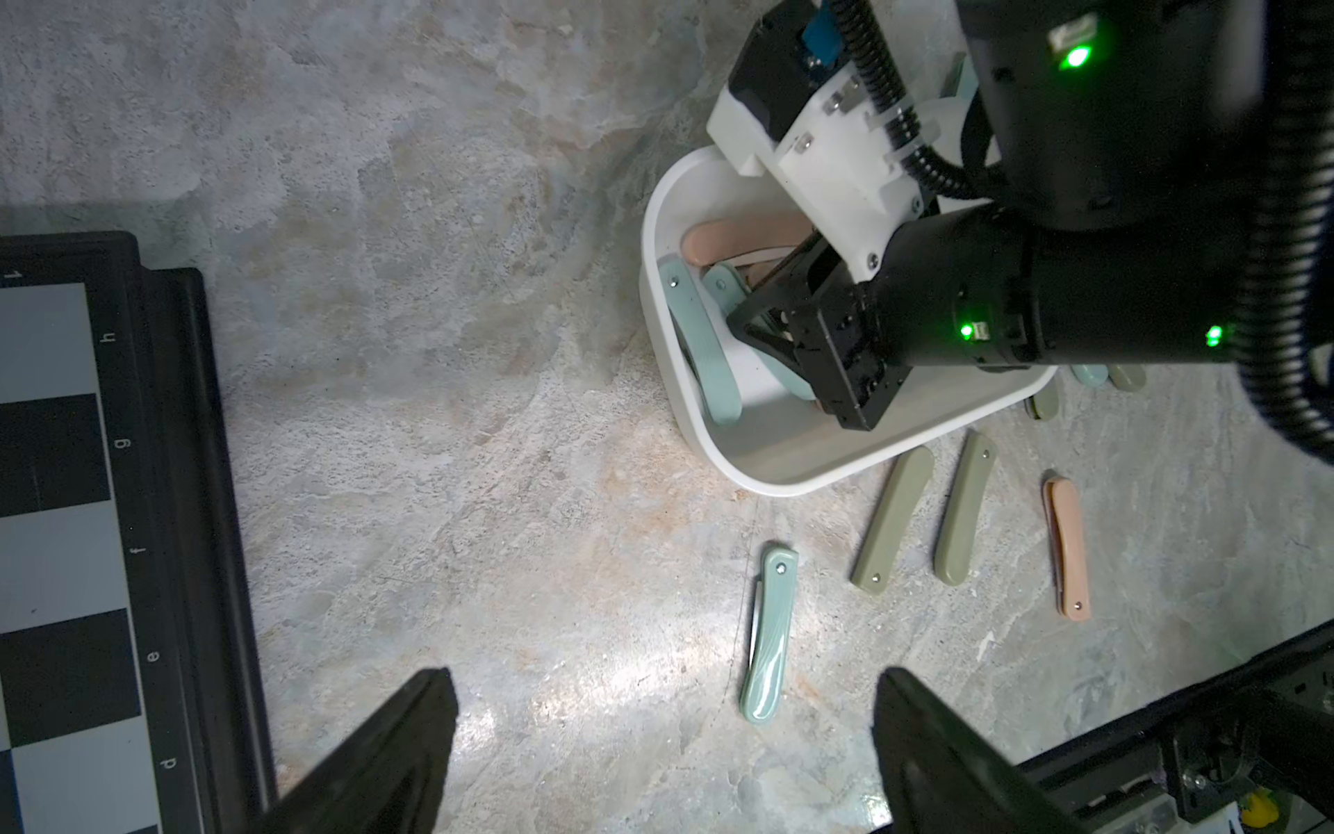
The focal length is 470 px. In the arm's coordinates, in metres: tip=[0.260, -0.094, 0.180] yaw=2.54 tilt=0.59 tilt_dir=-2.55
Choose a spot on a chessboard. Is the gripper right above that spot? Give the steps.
Chessboard: at (132, 696)
Going straight down, the gripper lands at: (586, 545)
Error right in the picture ≈ -0.179 m
Error up in the picture ≈ -0.040 m
Picture right, in the arm's axes = (cos(yaw), sin(yaw)) = (cos(2.54), sin(2.54)) = (-0.824, 0.566)
Picture up, in the arm's axes = (-sin(yaw), cos(yaw)) = (-0.566, -0.824)
Move = error right × picture right + error up × picture up = -0.179 × (-0.824, 0.566) + (-0.040) × (-0.566, -0.824) = (0.170, -0.068) m
Target = tip + move = (0.260, -0.094) + (0.170, -0.068) = (0.430, -0.162) m
Distance to move = √(0.170² + (-0.068)²) = 0.183 m
Lined up (within 0.02 m)? 0.183 ≥ 0.02, so no
